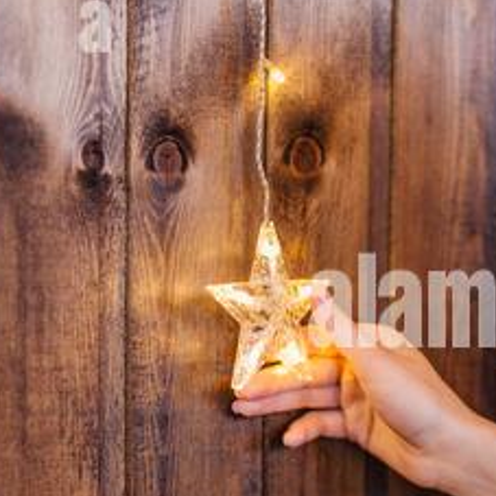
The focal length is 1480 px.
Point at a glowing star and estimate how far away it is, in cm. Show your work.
Position in the image: (267, 311)
Endpoints: (241, 387), (269, 221)
Apparent span = sqrt((269 - 241)**2 + (387 - 221)**2) = 168 px
Physical span ~ 11.0 cm
Distance from the camera = focal length * physical span / apparent span = 1480 * 11.0 / 168 = 96.9 cm
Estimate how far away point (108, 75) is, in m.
0.983
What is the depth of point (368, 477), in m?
1.075
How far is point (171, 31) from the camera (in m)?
0.994
